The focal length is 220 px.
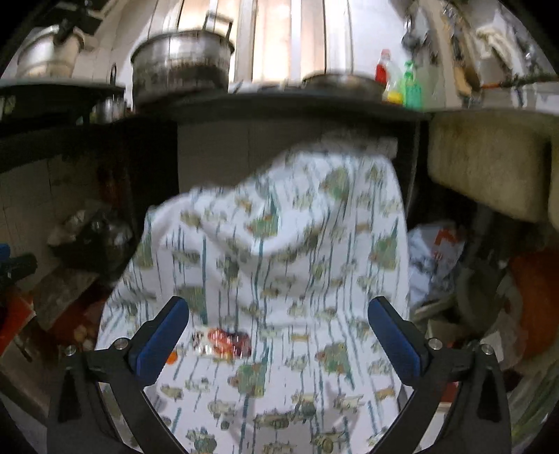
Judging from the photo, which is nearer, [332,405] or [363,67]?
[332,405]

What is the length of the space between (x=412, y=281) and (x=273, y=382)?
442 millimetres

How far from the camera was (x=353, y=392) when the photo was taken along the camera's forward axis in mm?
271

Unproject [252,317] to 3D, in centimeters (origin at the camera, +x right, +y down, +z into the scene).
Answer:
(-5.5, 16.5, 40.8)

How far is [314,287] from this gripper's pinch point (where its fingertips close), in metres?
0.300

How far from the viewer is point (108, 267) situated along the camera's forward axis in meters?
0.474

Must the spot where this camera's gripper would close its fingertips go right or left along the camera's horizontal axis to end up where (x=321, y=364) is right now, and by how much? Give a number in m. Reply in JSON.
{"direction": "right", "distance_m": 0.075}

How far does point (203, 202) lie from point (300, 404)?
14.31 inches

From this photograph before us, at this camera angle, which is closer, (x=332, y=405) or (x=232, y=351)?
(x=332, y=405)

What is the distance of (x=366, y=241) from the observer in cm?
43.0

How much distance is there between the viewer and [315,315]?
42.7 centimetres

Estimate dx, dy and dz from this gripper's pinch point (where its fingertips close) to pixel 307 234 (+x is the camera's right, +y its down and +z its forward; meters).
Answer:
(0.045, -0.037, 0.221)

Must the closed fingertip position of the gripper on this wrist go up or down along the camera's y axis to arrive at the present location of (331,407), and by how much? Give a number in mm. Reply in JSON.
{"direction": "down", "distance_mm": 233}

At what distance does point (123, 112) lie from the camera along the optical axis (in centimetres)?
43.9

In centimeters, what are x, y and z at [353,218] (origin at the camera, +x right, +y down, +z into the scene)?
(15.0, -3.4, 41.4)

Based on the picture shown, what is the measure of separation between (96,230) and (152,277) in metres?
0.330

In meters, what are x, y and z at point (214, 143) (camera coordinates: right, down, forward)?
(-0.239, -0.340, 0.716)

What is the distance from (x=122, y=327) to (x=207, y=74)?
1.899ft

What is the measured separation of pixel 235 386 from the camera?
0.939ft

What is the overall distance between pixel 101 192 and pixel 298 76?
3.152 ft

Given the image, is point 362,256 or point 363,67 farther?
point 363,67

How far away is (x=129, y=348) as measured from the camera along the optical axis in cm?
5.8

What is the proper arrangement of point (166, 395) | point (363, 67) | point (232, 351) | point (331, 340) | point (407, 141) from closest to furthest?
point (166, 395) → point (232, 351) → point (331, 340) → point (407, 141) → point (363, 67)

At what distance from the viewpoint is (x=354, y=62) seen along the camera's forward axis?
546mm

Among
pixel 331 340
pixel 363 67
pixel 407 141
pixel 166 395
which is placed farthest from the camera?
pixel 363 67

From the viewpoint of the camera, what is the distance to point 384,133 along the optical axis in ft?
1.591

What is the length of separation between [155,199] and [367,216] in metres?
0.646
